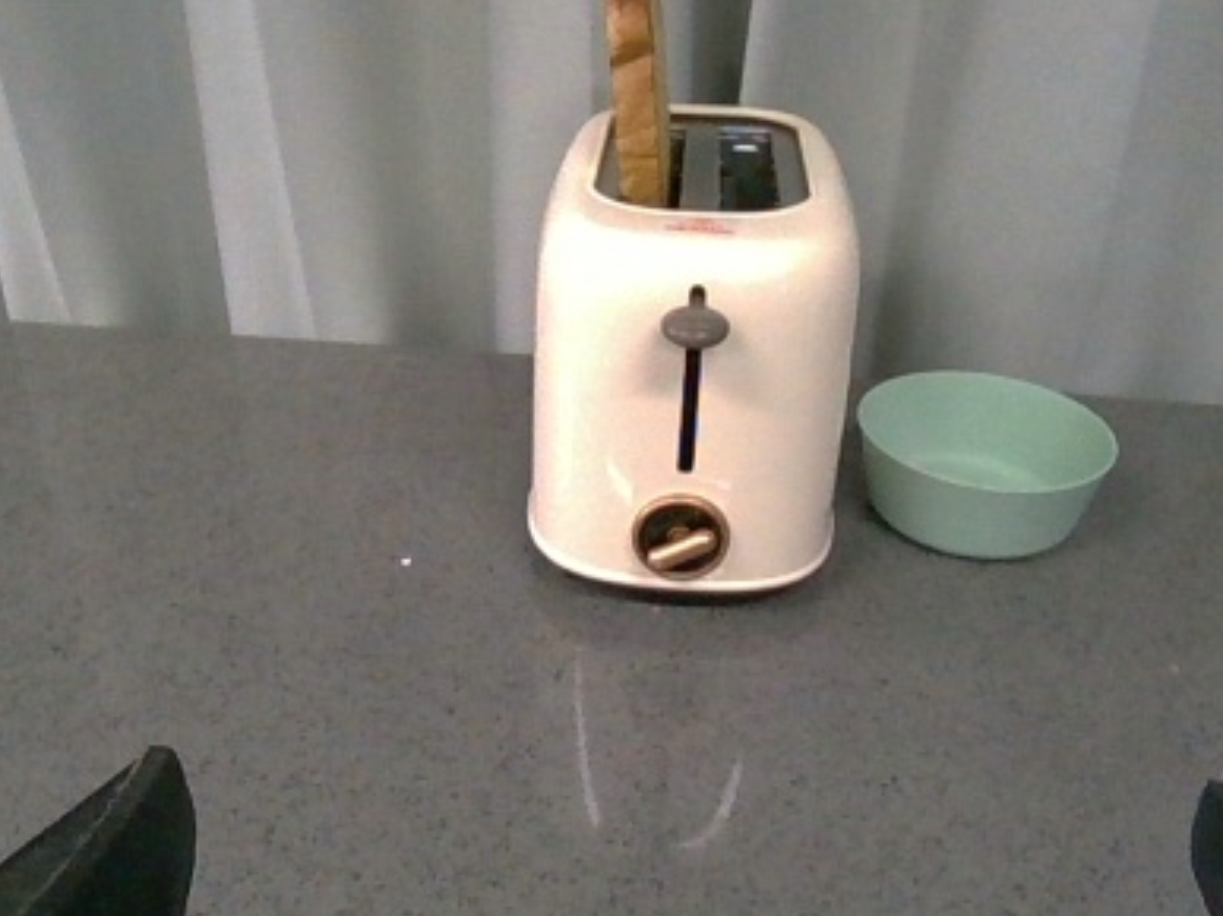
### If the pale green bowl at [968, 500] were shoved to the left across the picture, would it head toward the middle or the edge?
the middle

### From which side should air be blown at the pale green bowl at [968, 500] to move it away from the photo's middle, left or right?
left

